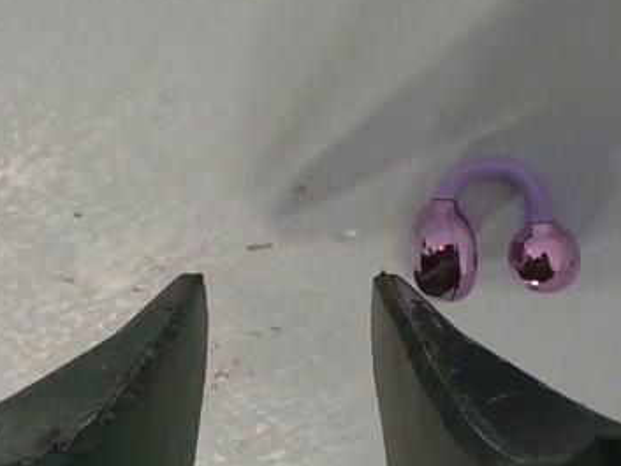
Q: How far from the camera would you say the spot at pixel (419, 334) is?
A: 0.108 m
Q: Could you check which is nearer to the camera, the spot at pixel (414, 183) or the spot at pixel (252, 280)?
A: The spot at pixel (414, 183)
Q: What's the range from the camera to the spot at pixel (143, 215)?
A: 0.164 m
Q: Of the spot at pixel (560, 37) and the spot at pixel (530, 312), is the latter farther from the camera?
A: Yes
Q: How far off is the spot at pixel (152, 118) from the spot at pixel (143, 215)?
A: 0.024 m
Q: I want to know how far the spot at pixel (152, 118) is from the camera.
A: 0.150 m
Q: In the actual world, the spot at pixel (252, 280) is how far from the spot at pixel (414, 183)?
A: 0.044 m
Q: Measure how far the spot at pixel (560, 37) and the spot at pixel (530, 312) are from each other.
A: 0.056 m
